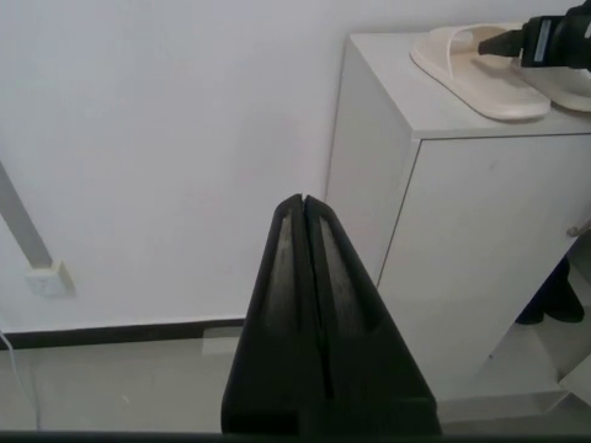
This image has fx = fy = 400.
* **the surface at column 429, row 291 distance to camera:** 56.6 centimetres
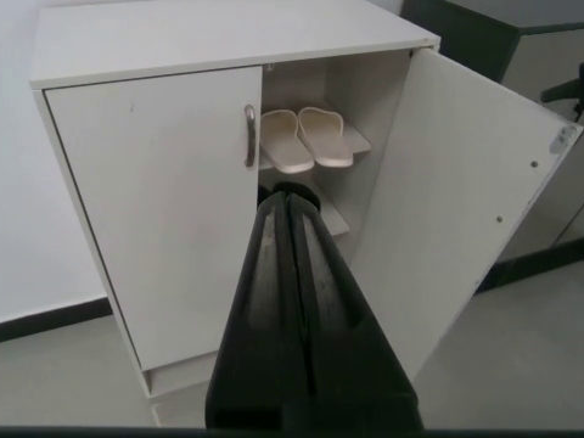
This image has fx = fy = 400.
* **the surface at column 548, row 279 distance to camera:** 143.9 centimetres
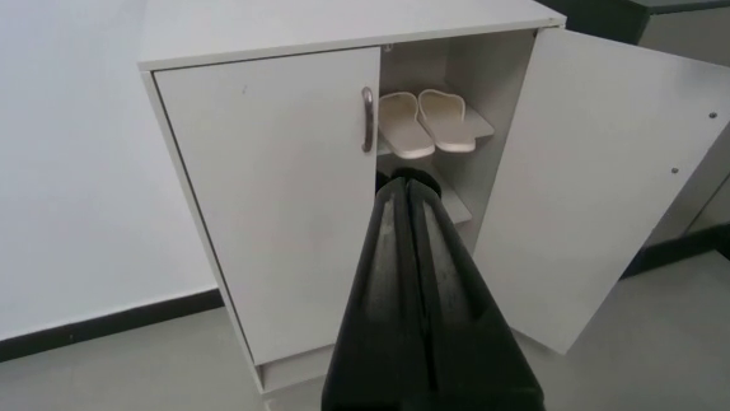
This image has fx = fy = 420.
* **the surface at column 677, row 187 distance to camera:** 58.2 centimetres
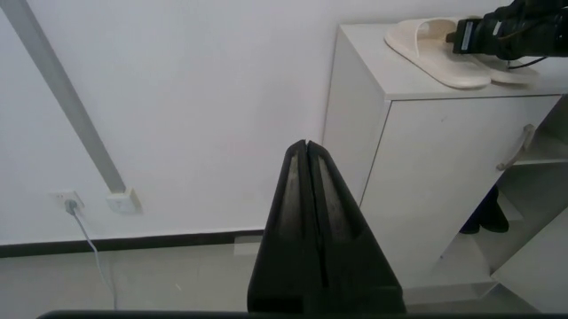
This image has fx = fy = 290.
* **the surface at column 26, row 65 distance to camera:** 59.7 centimetres
